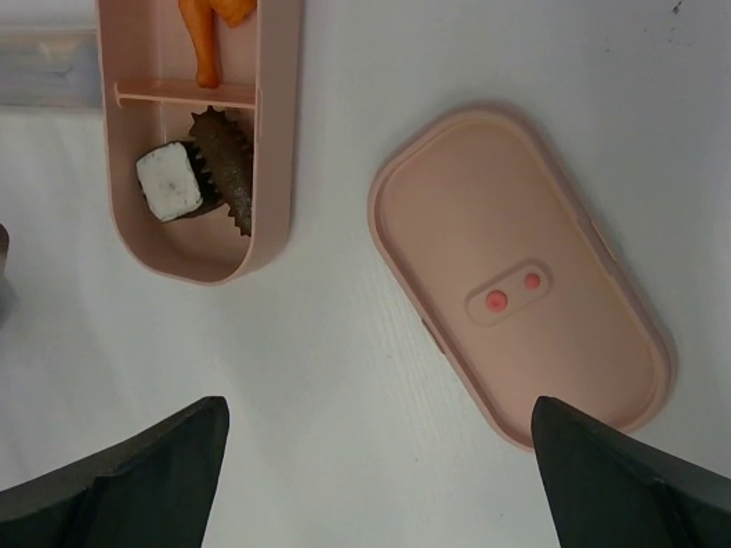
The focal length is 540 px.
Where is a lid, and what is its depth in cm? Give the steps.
Location: (484, 233)
Opposite edges: (435, 336), (599, 236)
Size in pixels = sqrt((599 - 435)^2 + (336 - 236)^2) = 192 px
Real size: about 9.8 cm
Distance = focal length * real size / size in pixels = 540 * 9.8 / 192 = 27.6 cm
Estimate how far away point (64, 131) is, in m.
0.366
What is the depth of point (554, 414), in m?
0.133
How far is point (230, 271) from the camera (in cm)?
32.3
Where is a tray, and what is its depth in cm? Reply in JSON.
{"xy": [152, 95], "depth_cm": 29.6}
